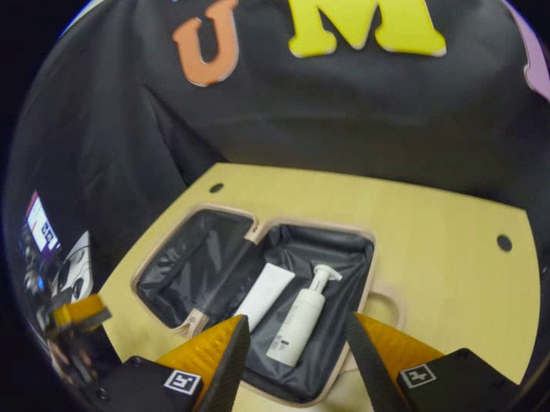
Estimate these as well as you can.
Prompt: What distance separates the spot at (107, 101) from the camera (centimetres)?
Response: about 61.3 cm

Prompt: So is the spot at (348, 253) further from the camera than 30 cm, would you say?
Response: yes

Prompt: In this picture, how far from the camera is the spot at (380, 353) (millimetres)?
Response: about 88 mm

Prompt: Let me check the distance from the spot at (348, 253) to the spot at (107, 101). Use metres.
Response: about 0.846 m

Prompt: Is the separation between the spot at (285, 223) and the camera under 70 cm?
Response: yes

